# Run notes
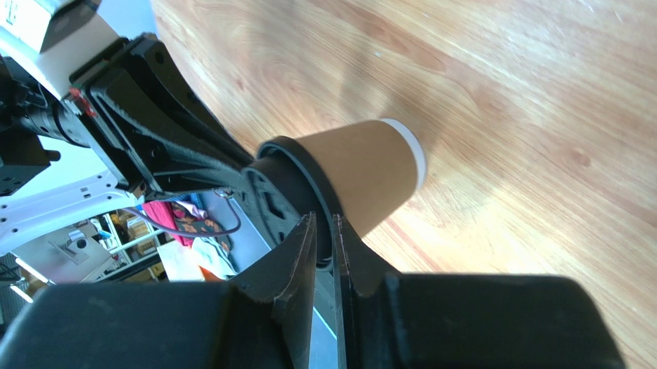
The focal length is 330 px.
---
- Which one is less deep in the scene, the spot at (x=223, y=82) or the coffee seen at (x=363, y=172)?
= coffee seen at (x=363, y=172)
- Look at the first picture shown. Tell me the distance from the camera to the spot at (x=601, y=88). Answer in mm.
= 136
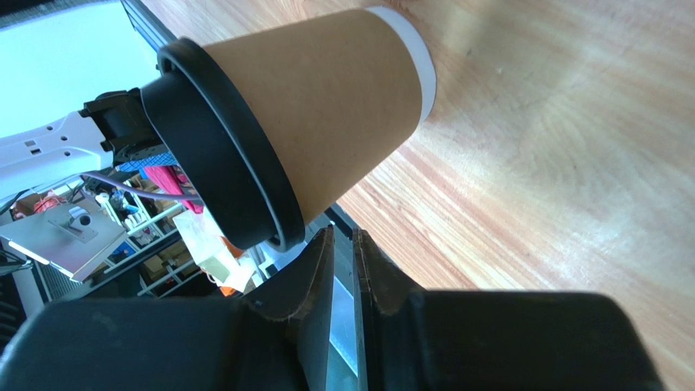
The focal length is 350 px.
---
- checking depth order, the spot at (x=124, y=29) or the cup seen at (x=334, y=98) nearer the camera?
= cup seen at (x=334, y=98)
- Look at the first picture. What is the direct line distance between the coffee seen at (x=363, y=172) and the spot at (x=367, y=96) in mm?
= 82
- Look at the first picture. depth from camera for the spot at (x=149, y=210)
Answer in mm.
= 1105
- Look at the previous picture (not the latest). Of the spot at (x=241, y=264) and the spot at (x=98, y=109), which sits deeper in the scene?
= spot at (x=241, y=264)
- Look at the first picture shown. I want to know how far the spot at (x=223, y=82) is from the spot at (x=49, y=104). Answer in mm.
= 267
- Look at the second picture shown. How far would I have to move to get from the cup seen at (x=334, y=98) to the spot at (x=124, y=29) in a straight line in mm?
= 760
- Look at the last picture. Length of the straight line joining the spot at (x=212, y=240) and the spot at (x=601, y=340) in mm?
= 1257
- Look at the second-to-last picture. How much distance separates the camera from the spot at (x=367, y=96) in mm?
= 248
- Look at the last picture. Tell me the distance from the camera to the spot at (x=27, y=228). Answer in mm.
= 810
